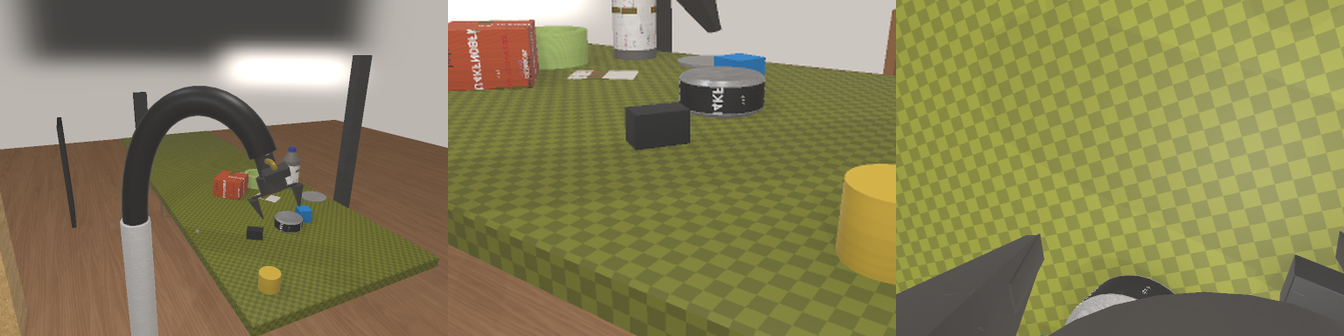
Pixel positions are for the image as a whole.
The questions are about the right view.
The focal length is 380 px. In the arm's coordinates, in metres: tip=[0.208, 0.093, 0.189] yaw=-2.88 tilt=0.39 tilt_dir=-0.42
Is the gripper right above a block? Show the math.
Block: at (1323, 294)
Going straight down, the gripper lands at: (1238, 179)
Offset right in the image ≈ 0.048 m
Offset up in the image ≈ -0.050 m
Image right, in the arm's axes = (cos(yaw), sin(yaw)) = (cos(-2.88), sin(-2.88)) = (-0.966, -0.259)
Image up, in the arm's axes = (-sin(yaw), cos(yaw)) = (0.259, -0.966)
Move = offset right × image right + offset up × image up = 0.048 × (-0.966, -0.259) + (-0.050) × (0.259, -0.966) = (-0.059, 0.036) m
Target = tip + move = (0.208, 0.093) + (-0.059, 0.036) = (0.149, 0.129) m
Length of the move = √((-0.059)² + 0.036²) = 0.069 m
Lined up (within 0.02 m)? 0.069 ≥ 0.02, so no
